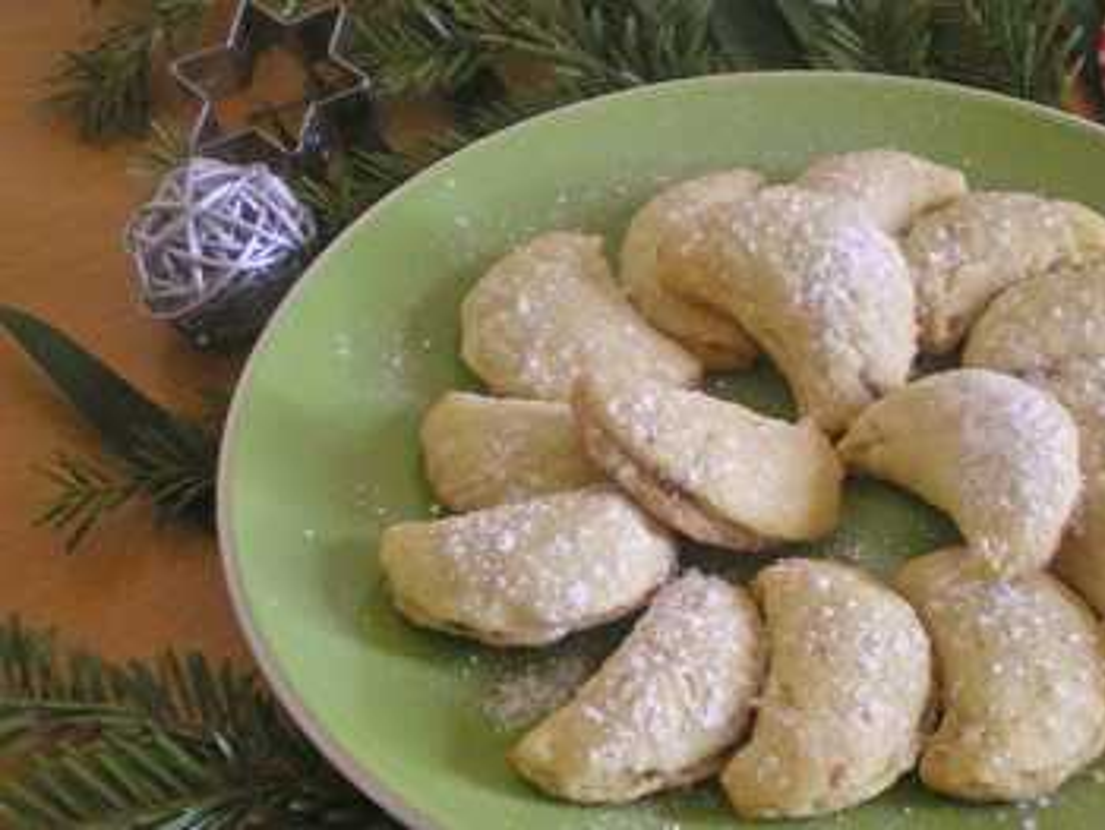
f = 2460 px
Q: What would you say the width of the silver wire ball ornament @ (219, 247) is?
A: 0.04 m
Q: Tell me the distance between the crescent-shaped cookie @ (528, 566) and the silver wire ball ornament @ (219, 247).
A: 0.13 m
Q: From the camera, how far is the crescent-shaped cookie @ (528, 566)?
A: 0.52 m
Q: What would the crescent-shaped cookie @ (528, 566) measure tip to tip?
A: 0.06 m
